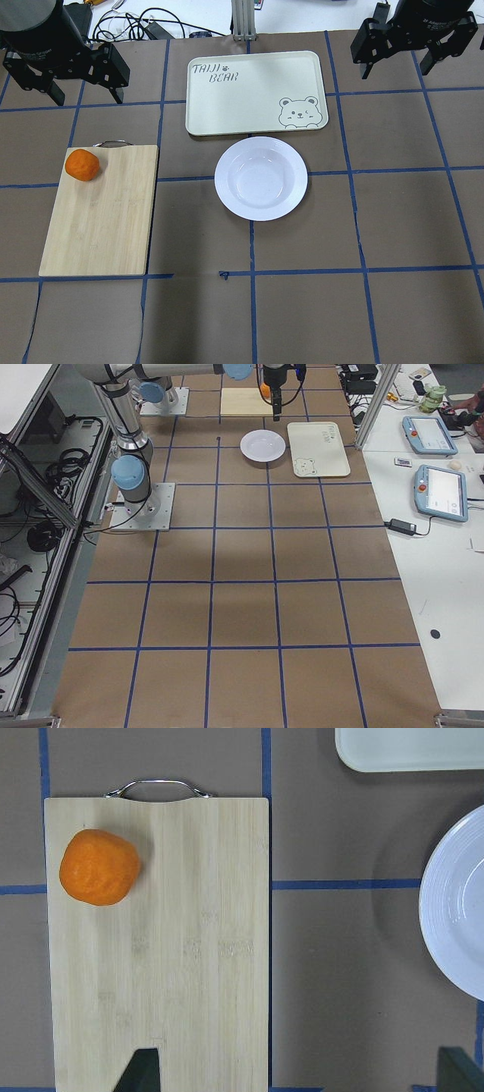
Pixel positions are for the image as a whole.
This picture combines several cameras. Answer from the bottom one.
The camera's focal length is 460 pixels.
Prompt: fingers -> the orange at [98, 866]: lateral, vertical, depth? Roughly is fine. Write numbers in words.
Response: Left by sixteen centimetres / up by five centimetres / forward by twenty-seven centimetres.

